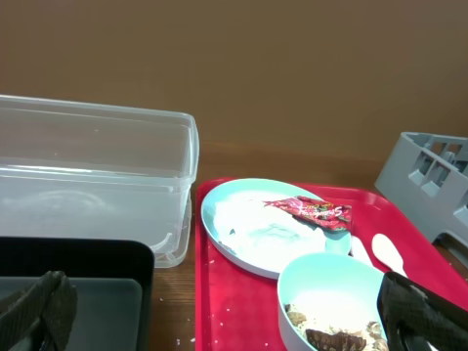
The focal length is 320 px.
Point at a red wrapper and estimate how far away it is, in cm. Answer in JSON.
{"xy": [331, 217], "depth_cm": 40.4}
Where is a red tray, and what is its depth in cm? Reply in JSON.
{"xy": [236, 293], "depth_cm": 30.7}
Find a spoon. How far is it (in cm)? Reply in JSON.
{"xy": [384, 248], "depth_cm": 38.5}
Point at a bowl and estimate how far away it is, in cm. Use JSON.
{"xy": [327, 278], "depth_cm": 31.0}
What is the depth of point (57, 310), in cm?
8.6
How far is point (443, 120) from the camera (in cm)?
66.4
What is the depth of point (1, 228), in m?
0.302
